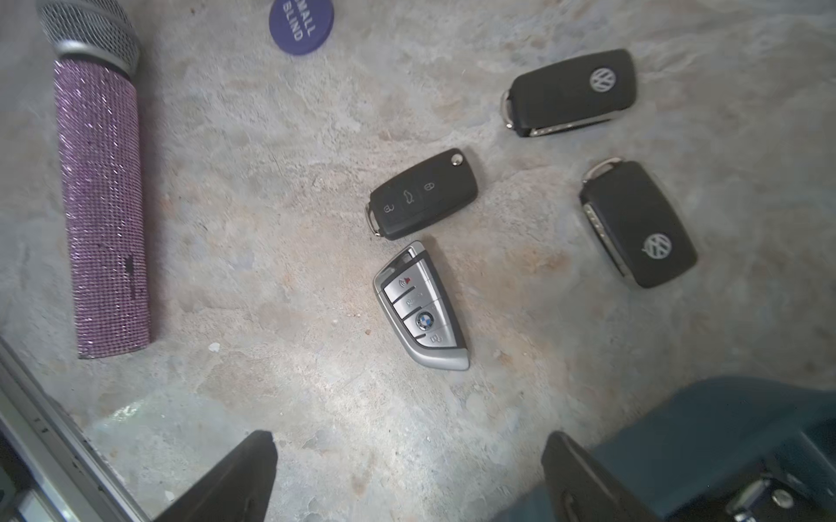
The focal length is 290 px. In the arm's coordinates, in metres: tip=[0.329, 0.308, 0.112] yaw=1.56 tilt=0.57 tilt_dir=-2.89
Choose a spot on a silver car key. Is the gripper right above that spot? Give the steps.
Silver car key: pixel (410, 292)
Spot straight below the gripper: (431, 372)
Gap right in the picture ≈ -0.012 m
Gap up in the picture ≈ 0.048 m
Picture right, in the arm's axes = (cos(yaw), sin(yaw)) = (cos(1.56), sin(1.56)) = (0.011, 1.000)
Picture up, in the arm's axes = (-sin(yaw), cos(yaw)) = (-1.000, 0.011)
Move = gap right × picture right + gap up × picture up = -0.012 × (0.011, 1.000) + 0.048 × (-1.000, 0.011) = (-0.048, -0.011) m
Goal = tip + move = (0.329, 0.308) + (-0.048, -0.011) = (0.281, 0.297) m
Length of the move = √((-0.048)² + (-0.011)²) = 0.049 m
Lined up (within 0.02 m)? 0.049 ≥ 0.02, so no
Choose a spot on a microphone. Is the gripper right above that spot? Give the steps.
Microphone: pixel (88, 28)
Spot straight below the gripper: (431, 372)
Gap right in the picture ≈ -0.237 m
Gap up in the picture ≈ 0.221 m
Picture right, in the arm's axes = (cos(yaw), sin(yaw)) = (cos(1.56), sin(1.56)) = (0.011, 1.000)
Picture up, in the arm's axes = (-sin(yaw), cos(yaw)) = (-1.000, 0.011)
Move = gap right × picture right + gap up × picture up = -0.237 × (0.011, 1.000) + 0.221 × (-1.000, 0.011) = (-0.224, -0.235) m
Goal = tip + move = (0.329, 0.308) + (-0.224, -0.235) = (0.105, 0.073) m
Length of the move = √((-0.224)² + (-0.235)²) = 0.325 m
Lined up (within 0.02 m)? 0.325 ≥ 0.02, so no
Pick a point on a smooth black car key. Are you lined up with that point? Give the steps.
Smooth black car key: pixel (433, 187)
Spot straight below the gripper: (431, 372)
Gap right in the picture ≈ 0.003 m
Gap up in the picture ≈ 0.108 m
Picture right, in the arm's axes = (cos(yaw), sin(yaw)) = (cos(1.56), sin(1.56)) = (0.011, 1.000)
Picture up, in the arm's axes = (-sin(yaw), cos(yaw)) = (-1.000, 0.011)
Move = gap right × picture right + gap up × picture up = 0.003 × (0.011, 1.000) + 0.108 × (-1.000, 0.011) = (-0.108, 0.004) m
Goal = tip + move = (0.329, 0.308) + (-0.108, 0.004) = (0.221, 0.312) m
Length of the move = √((-0.108)² + 0.004²) = 0.108 m
Lined up (within 0.02 m)? 0.108 ≥ 0.02, so no
